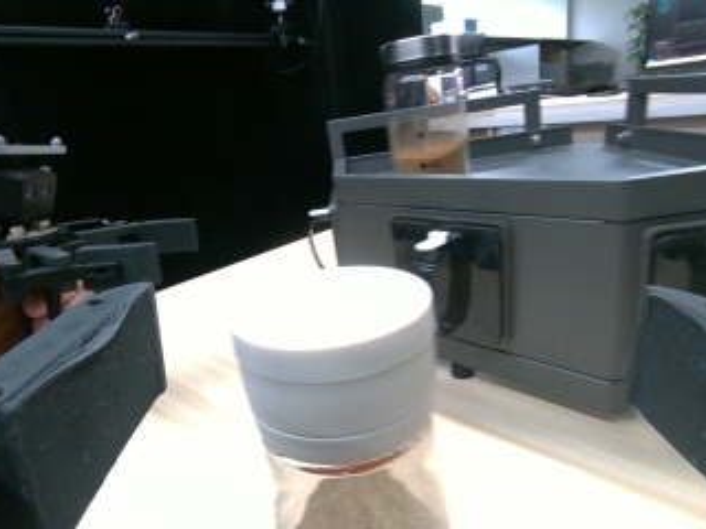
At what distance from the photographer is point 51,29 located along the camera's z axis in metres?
1.126

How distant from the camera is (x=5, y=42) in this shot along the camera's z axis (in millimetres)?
1067

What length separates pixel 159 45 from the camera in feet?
4.336

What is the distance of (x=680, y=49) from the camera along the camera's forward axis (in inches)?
66.16

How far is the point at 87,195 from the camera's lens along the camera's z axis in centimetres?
125.4

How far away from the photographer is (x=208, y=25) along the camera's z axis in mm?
1429

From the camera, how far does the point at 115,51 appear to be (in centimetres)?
126.1

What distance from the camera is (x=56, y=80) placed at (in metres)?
1.170
